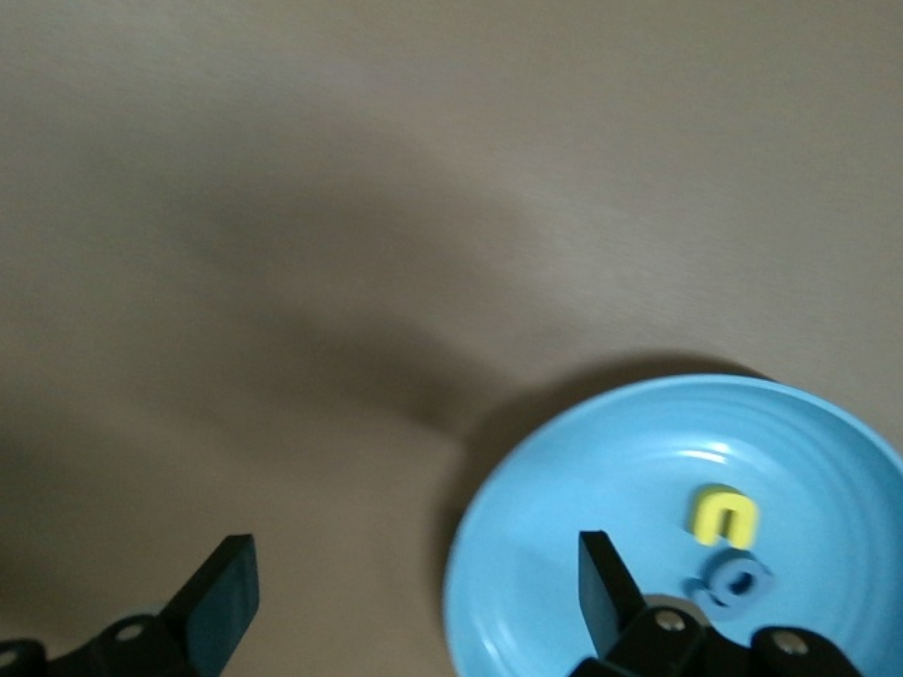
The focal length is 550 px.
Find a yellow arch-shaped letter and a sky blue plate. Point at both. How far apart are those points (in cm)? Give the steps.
Yellow arch-shaped letter: at (725, 514), depth ≈ 22.9 cm
Sky blue plate: at (618, 466), depth ≈ 22.7 cm
Difference across the image ≈ 5.1 cm
Depth difference = 22.9 - 22.7 = 0.2 cm
Distance = √(difference across the image² + depth difference²) = √(5.1² + 0.2²) = 5.1 cm
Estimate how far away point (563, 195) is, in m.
0.215
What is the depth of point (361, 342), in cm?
22.8
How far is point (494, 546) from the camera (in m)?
0.230
